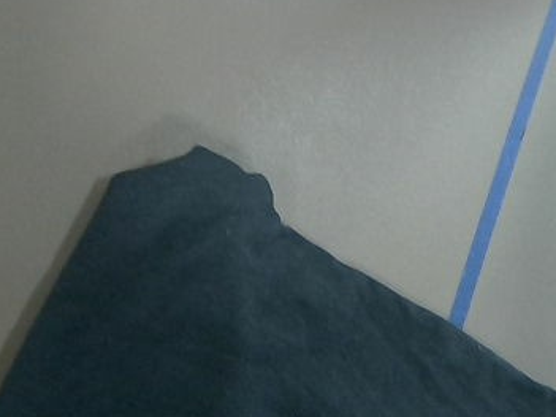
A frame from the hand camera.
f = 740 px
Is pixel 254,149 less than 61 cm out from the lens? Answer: yes
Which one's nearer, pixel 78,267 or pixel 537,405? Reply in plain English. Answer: Pixel 78,267 is nearer.
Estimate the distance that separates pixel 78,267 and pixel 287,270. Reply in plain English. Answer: About 7.6 cm.
